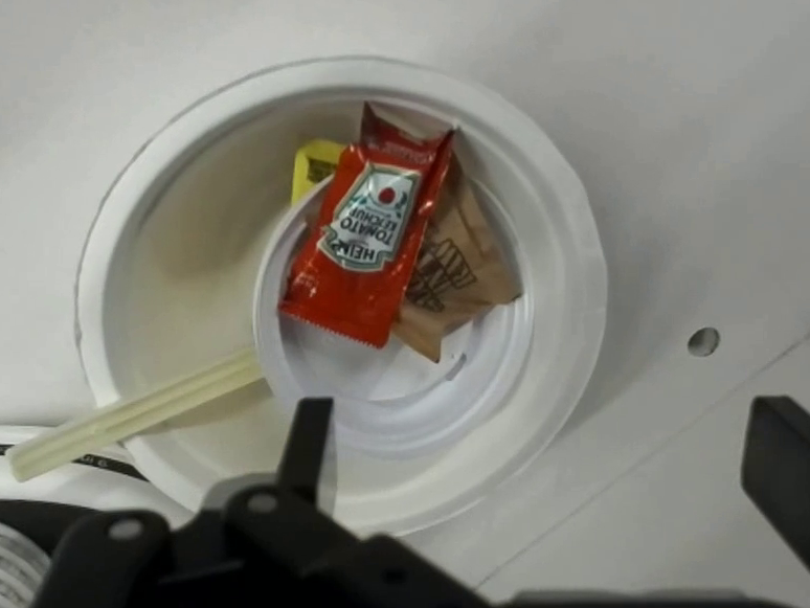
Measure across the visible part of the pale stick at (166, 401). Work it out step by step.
Actual size ≈ 7.1 cm
Edges: (9, 467), (259, 363)
Apparent size = sqrt((259 - 9)^2 + (467 - 363)^2) = 271 px
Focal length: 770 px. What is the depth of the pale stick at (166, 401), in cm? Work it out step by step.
Distance = focal length * actual size / apparent size = 770 * 7.1 / 271 = 20.2 cm
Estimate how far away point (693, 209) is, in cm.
28.7
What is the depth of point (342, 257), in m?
0.214
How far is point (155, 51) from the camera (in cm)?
23.0
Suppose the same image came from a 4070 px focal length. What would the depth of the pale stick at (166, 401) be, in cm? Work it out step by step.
Distance = focal length * actual size / apparent size = 4070 * 7.1 / 271 = 106.6 cm
